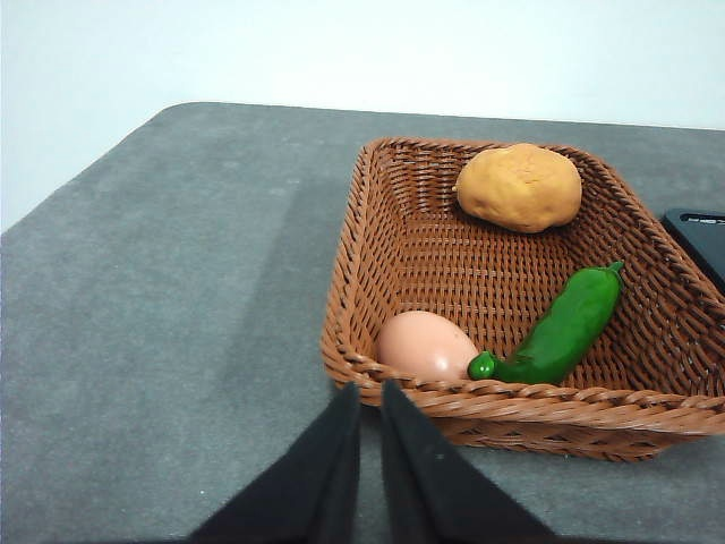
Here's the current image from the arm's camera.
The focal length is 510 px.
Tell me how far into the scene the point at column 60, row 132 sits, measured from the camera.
70.9 centimetres

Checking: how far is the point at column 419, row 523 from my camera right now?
7.8 centimetres

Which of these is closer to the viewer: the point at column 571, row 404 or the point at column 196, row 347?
the point at column 571, row 404

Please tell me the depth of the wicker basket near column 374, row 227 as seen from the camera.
33.4 centimetres

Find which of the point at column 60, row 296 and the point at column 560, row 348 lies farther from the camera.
the point at column 60, row 296

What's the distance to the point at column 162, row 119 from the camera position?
65.1 centimetres

